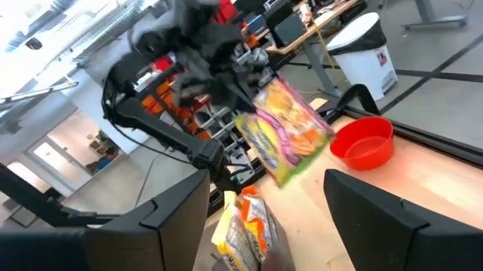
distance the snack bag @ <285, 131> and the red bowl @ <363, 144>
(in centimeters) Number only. 25.6
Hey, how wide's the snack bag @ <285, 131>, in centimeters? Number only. 11.7
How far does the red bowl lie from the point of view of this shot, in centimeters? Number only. 51.1
